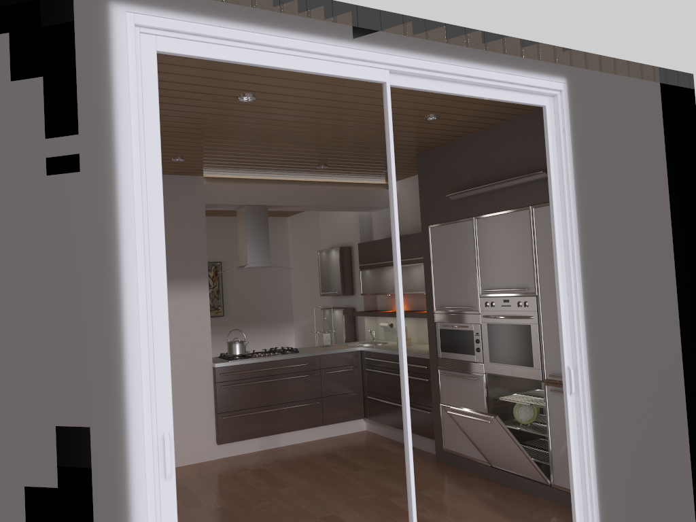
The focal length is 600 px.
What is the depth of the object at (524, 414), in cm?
461.5
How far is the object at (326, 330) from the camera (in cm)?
668.7
